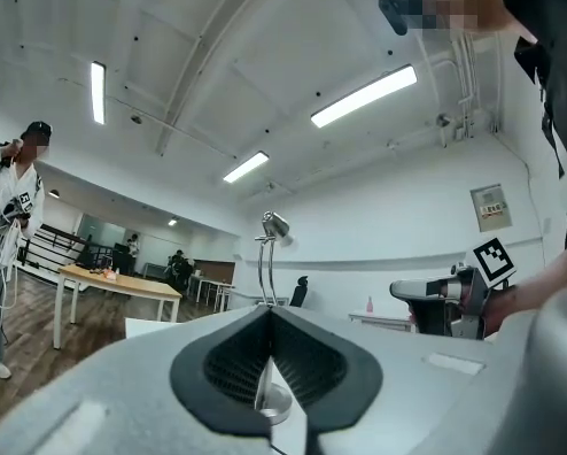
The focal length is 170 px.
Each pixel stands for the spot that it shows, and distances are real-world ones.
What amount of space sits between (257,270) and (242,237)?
105.1 centimetres

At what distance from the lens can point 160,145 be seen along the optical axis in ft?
9.593

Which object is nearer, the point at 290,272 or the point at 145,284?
the point at 145,284

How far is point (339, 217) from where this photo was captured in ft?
9.502

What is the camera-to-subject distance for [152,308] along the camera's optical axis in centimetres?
272.1

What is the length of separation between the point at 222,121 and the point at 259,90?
90.2 cm

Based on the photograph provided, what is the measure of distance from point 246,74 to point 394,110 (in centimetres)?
202.3

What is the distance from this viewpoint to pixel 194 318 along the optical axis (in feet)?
9.748

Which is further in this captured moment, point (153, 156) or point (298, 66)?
point (153, 156)

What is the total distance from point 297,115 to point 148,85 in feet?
8.152

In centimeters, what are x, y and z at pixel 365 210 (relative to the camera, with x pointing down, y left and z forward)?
(-25.2, -128.3, 259.3)

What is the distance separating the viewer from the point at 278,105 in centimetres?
214.9

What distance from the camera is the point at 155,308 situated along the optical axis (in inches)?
110.01

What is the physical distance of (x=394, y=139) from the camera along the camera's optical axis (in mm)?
2173

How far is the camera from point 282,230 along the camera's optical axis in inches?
15.19

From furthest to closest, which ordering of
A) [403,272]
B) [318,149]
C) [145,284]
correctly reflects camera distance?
1. [318,149]
2. [403,272]
3. [145,284]

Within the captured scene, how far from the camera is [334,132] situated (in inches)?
96.38

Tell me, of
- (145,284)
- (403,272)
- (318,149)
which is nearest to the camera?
(145,284)

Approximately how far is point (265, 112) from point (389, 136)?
192.7cm

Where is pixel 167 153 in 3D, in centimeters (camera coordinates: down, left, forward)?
(-167.1, 260.1, 319.3)

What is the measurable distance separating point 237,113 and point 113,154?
9.147ft

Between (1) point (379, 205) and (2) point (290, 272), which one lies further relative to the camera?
(2) point (290, 272)

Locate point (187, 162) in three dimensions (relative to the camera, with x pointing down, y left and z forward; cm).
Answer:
(-152.2, 222.5, 352.4)
